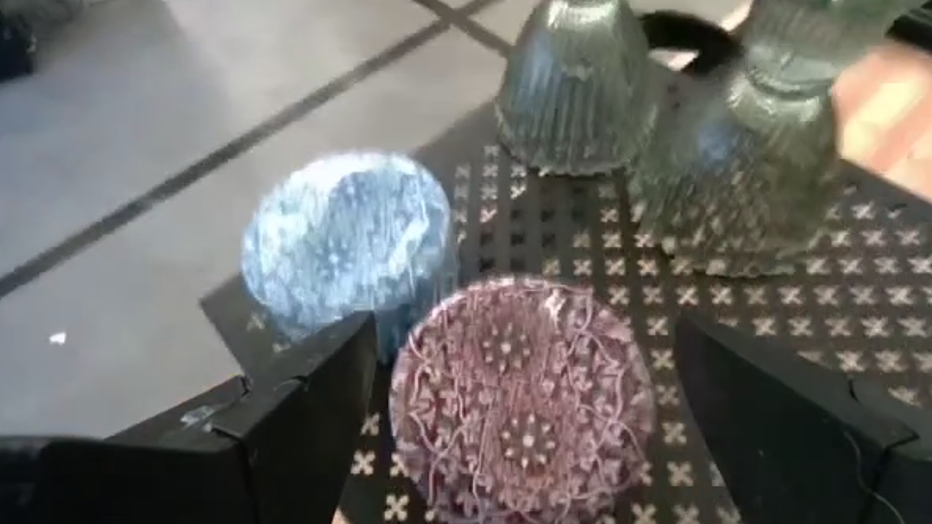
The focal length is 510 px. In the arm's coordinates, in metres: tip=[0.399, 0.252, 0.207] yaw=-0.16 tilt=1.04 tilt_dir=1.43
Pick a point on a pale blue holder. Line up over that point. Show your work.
Pale blue holder: pixel (349, 249)
Spot straight below the gripper: (529, 362)
Offset right in the picture ≈ -0.046 m
Offset up in the picture ≈ 0.033 m
Picture right, in the arm's axes = (cos(yaw), sin(yaw)) = (cos(-0.16), sin(-0.16)) = (0.987, -0.159)
Picture up, in the arm's axes = (-sin(yaw), cos(yaw)) = (0.159, 0.987)
Move = offset right × picture right + offset up × picture up = -0.046 × (0.987, -0.159) + 0.033 × (0.159, 0.987) = (-0.040, 0.040) m
Goal = tip + move = (0.399, 0.252) + (-0.040, 0.040) = (0.359, 0.292) m
Distance to move = √((-0.040)² + 0.040²) = 0.057 m
Lined up before the move (within 0.02 m)? 0.057 ≥ 0.02, so no
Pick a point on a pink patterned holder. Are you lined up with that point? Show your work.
Pink patterned holder: pixel (524, 406)
Spot straight below the gripper: (529, 362)
Offset right in the picture ≈ -0.002 m
Offset up in the picture ≈ -0.009 m
Picture right, in the arm's axes = (cos(yaw), sin(yaw)) = (cos(-0.16), sin(-0.16)) = (0.987, -0.159)
Picture up, in the arm's axes = (-sin(yaw), cos(yaw)) = (0.159, 0.987)
Move = offset right × picture right + offset up × picture up = -0.002 × (0.987, -0.159) + (-0.009) × (0.159, 0.987) = (-0.003, -0.009) m
Goal = tip + move = (0.399, 0.252) + (-0.003, -0.009) = (0.396, 0.243) m
Distance to move = √((-0.003)² + (-0.009)²) = 0.009 m
Lined up (within 0.02 m)? 0.009 < 0.02, so yes
